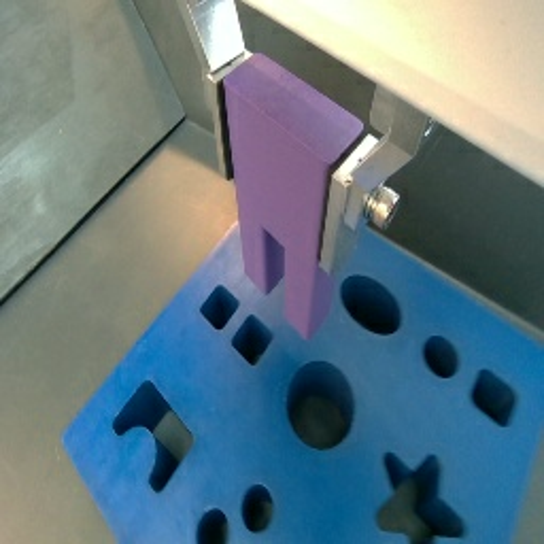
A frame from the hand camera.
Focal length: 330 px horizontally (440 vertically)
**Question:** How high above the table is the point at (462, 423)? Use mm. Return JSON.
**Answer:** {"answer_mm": 49}

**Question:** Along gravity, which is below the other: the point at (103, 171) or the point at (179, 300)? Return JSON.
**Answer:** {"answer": "point at (103, 171)"}

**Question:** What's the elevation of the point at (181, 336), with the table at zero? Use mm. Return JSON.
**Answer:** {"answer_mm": 49}

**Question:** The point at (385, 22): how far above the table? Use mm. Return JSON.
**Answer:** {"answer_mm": 220}

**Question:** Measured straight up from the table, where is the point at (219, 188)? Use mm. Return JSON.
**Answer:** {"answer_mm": 0}

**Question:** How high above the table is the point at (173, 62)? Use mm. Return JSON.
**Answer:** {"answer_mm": 47}

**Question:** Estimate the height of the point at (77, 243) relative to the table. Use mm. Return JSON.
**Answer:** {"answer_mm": 0}

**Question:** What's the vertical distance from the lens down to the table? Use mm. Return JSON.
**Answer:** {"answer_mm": 256}

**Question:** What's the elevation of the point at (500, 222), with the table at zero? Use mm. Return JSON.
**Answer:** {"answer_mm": 54}

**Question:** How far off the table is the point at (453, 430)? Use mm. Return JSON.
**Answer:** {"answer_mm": 49}

